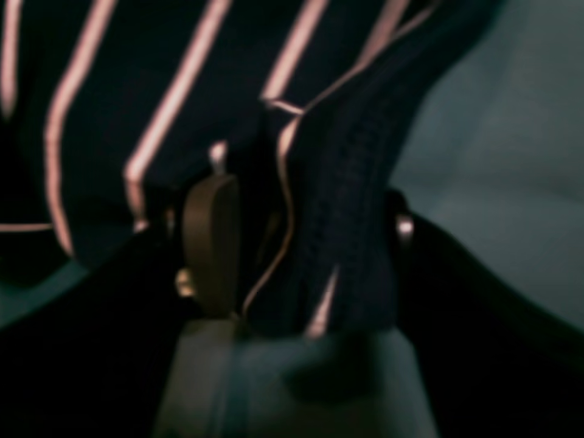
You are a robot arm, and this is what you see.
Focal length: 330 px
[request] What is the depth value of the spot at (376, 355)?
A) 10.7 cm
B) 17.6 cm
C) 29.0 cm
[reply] A)
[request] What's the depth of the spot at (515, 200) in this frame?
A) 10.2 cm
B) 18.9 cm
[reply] A)
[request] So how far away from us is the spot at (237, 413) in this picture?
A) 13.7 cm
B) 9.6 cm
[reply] A)
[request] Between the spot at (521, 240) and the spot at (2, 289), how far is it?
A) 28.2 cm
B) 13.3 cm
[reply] A)
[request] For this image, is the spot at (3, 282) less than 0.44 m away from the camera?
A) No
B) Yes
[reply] B)
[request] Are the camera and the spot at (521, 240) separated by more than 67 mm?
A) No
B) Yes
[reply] B)
